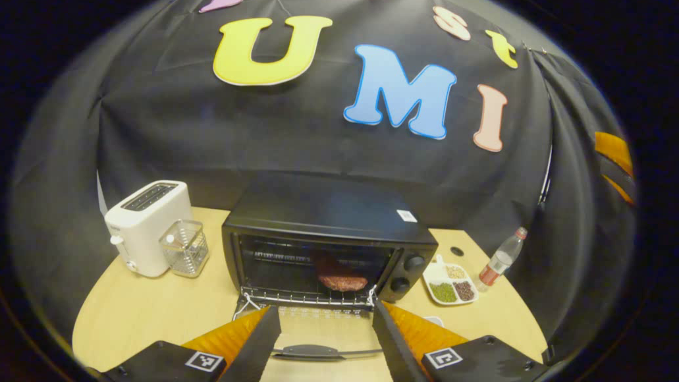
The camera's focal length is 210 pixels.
Operator: Which one is deeper in the image, point (267, 70) or point (224, 228)?
Robot: It's point (267, 70).
Operator: Report the depth value at point (209, 239).
Robot: That's 48.6 cm.
Operator: Of point (321, 252) and point (170, 170), which is a longer way from the camera?
Robot: Point (170, 170), I'd say.
